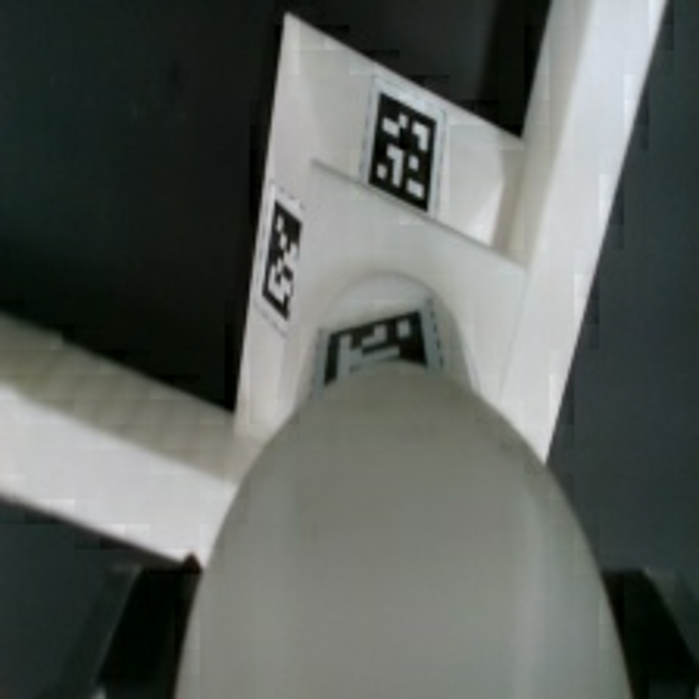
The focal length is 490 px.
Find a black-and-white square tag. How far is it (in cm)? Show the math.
Location: (404, 138)
Edge pixels: (366, 143), (440, 150)
Span in the image = √((440 - 366)² + (150 - 143)²) = 74 px
Real span ≈ 2.5 cm
Depth = focal length × real span / span in the image = 490 × 2.5 / 74 = 16.6 cm
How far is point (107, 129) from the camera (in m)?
0.17
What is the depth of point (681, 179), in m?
0.19
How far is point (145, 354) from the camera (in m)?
0.19
